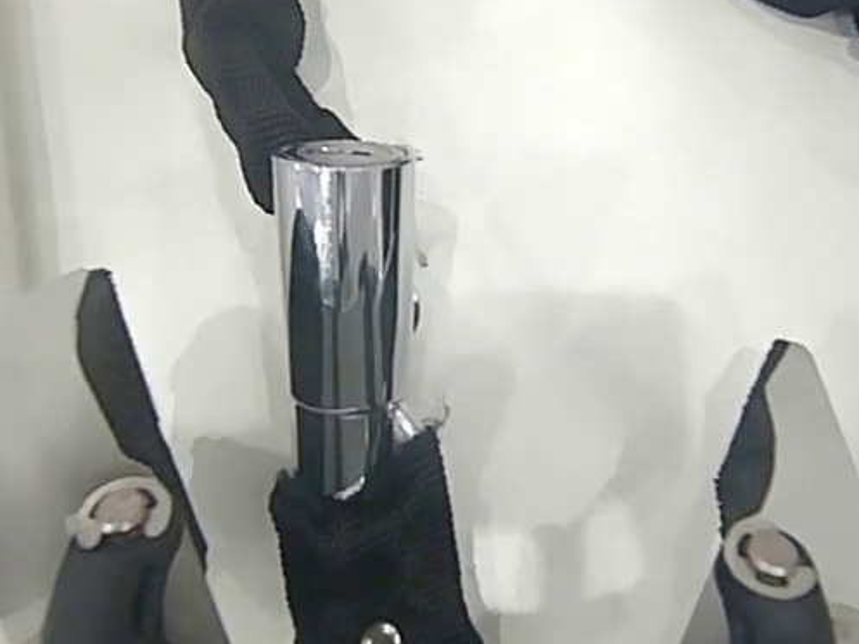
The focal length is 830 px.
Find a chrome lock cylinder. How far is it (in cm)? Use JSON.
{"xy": [348, 306], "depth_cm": 11.0}
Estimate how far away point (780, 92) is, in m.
0.151
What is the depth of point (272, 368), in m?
0.148
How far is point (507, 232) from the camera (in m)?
0.150
